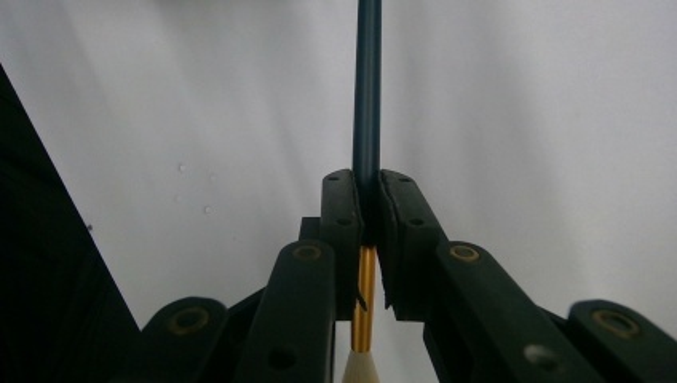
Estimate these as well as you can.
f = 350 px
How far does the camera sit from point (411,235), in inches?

3.0 inches

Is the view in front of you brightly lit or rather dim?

It's rather dim, with the gripper looking very dark against a greyish background.

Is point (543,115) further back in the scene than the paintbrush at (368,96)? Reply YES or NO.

YES

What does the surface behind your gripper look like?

It's a plain, pale grey-white surface with a few small spots on it and a black area along the left side.

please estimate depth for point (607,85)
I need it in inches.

6.1 inches

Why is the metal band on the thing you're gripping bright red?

The metal band isn't red; it's a gold or copper colour.

